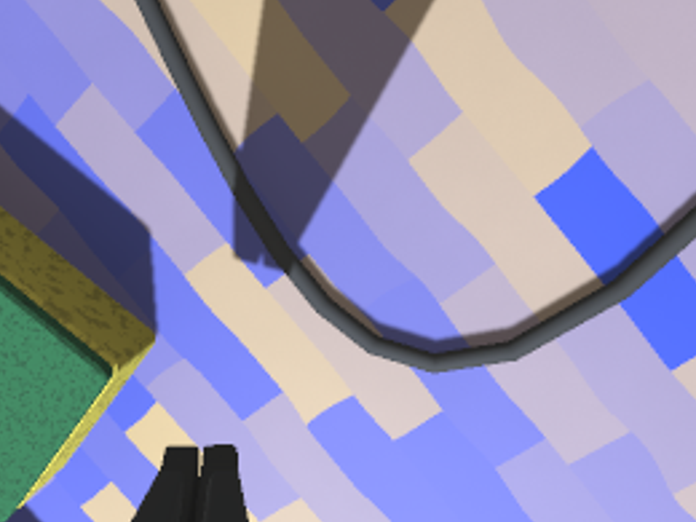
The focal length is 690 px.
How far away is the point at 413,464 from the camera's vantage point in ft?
0.634

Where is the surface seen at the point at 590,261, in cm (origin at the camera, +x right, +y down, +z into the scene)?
(5.7, 0.1, 17.8)

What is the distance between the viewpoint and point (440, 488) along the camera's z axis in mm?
194

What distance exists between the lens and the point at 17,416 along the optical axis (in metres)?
0.164

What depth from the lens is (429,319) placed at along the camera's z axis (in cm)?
18.5

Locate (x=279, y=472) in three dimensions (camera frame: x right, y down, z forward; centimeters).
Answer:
(-2.0, 6.3, 19.8)

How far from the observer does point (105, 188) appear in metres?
0.188

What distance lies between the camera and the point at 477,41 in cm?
17.2

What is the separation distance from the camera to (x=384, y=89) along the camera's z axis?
176 millimetres

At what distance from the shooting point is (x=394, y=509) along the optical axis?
0.196m

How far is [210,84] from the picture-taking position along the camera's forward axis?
0.180 metres
